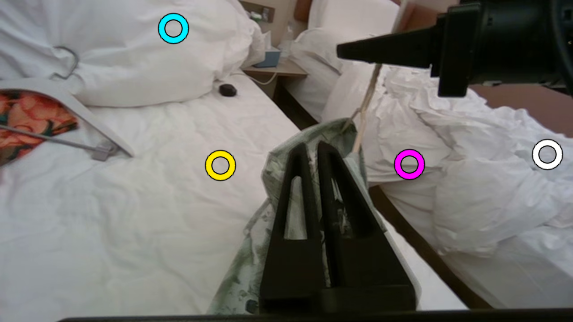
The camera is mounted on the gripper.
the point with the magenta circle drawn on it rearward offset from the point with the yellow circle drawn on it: 38.2 cm
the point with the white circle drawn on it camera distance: 106.9 cm
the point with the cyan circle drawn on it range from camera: 77.4 cm
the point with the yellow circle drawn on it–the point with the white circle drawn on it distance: 119.4 cm
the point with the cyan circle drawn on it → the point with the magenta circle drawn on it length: 89.1 cm
